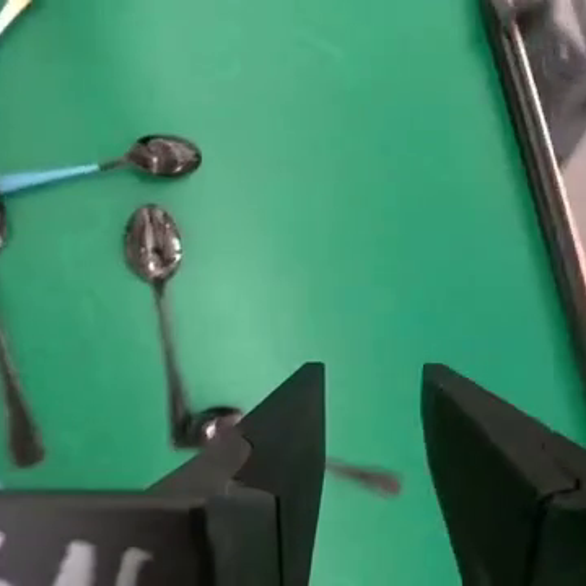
<question>How much further along its pointing direction must the tool tip go to reach the level of the dark spoon @ (148, 244)? In mm, please.</question>
<answer>The dark spoon @ (148, 244) is 264 millimeters ahead.</answer>
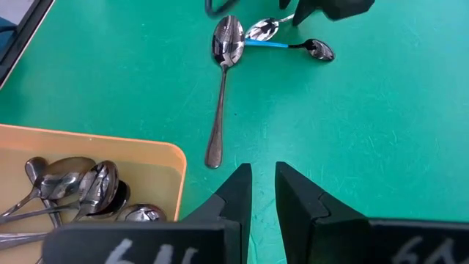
<question>How much further along its pointing direction must the tool tip go to reach the level of the blue-handled spoon @ (287, 45)? In mm, please.</question>
<answer>The blue-handled spoon @ (287, 45) is 284 millimeters ahead.</answer>
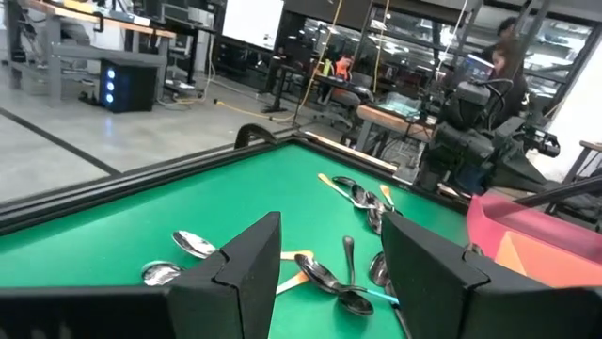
<question>How much further along its pointing direction must the tool tip go to reach the level of the spoons @ (348, 283)? In mm, please.</question>
<answer>The spoons @ (348, 283) is 197 millimeters ahead.</answer>
